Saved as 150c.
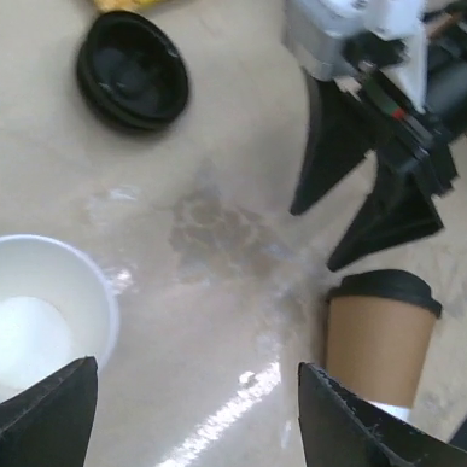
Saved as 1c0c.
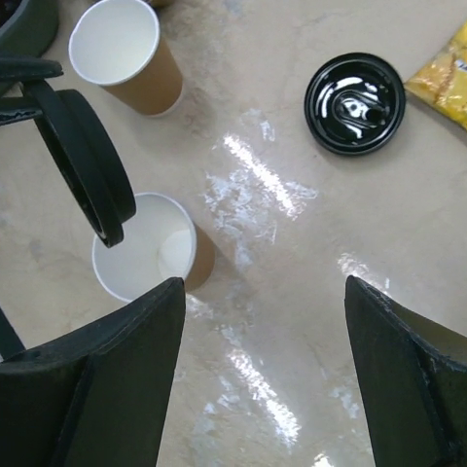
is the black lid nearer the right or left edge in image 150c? left
